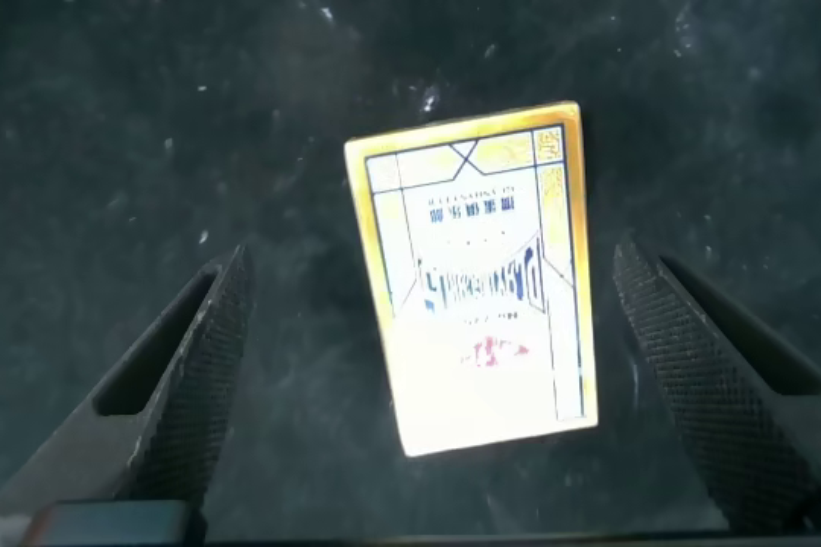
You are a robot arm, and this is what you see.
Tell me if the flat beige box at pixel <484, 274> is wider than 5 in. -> No
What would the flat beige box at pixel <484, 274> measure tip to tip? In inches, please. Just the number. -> 3.8
